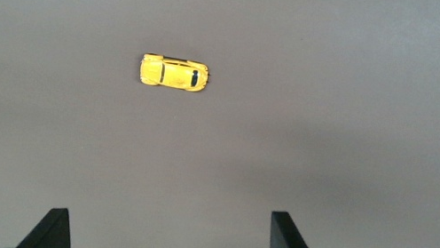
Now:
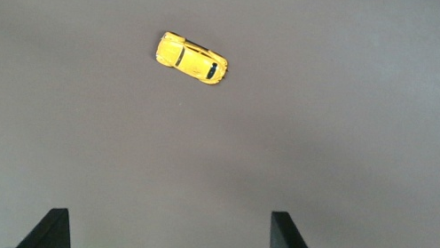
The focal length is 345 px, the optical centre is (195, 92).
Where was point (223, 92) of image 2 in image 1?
[211, 95]
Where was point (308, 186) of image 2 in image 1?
[314, 162]
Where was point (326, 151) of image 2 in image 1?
[321, 125]
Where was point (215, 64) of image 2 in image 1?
[195, 71]
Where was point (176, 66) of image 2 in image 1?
[161, 82]
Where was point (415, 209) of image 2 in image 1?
[422, 157]
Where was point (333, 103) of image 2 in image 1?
[314, 78]
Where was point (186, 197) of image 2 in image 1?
[204, 204]
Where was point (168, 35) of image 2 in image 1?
[146, 56]
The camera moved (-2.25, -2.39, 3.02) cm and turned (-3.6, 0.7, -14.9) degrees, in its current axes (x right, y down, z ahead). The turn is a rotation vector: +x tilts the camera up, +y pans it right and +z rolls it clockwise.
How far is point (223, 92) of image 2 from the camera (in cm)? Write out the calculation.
Same point in image 1: (211, 95)
Lens distortion: small
Without the rotation = (211, 95) rotated by (3.6, -0.7, 14.9) degrees = (208, 77)
Disparity in x = 208 - 223 = -15 px
Pixels from centre = 208 - 195 = 13 px
Depth = (focal length * move right - pixels from centre * move ahead) / disparity = (345 * (-2.25) - 13 * 3.02) / (-15) = (-776.25 - 39.26) / (-15) = -815.51 / (-15) = 54.4 cm
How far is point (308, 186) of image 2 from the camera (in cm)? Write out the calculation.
Same point in image 1: (314, 162)
Lens distortion: small
Without the rotation = (314, 162) rotated by (3.6, -0.7, 14.9) degrees = (289, 167)
Disparity in x = 289 - 308 = -19 px
Pixels from centre = 289 - 195 = 94 px
Depth = (focal length * move right - pixels from centre * move ahead) / disparity = (345 * (-2.25) - 94 * 3.02) / (-19) = (-776.25 - 283.88) / (-19) = -1060.13 / (-19) = 55.8 cm
